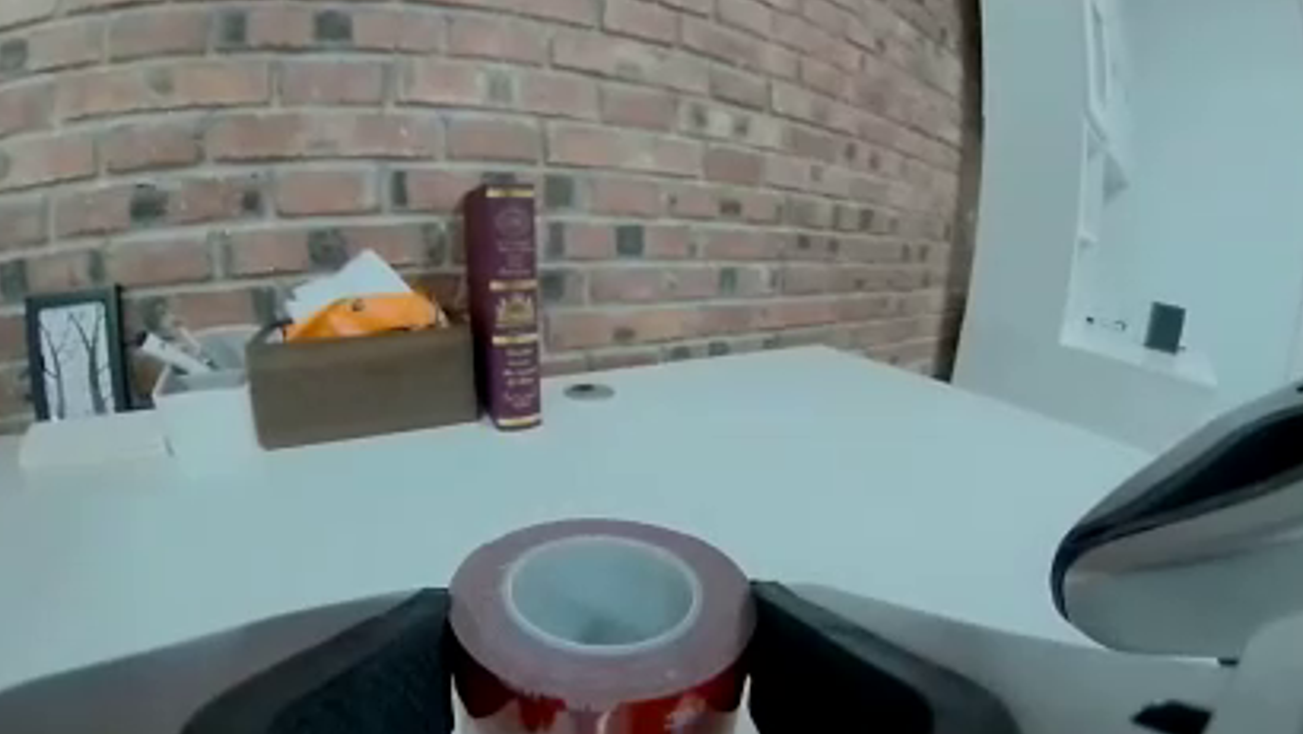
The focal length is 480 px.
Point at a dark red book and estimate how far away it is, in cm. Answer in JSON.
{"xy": [503, 303], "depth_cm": 37.5}
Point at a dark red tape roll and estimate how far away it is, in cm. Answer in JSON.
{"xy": [602, 678], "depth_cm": 7.0}
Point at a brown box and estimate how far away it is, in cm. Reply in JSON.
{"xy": [360, 379], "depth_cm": 35.9}
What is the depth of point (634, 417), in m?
0.455
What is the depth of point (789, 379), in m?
0.582
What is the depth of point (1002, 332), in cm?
96.5
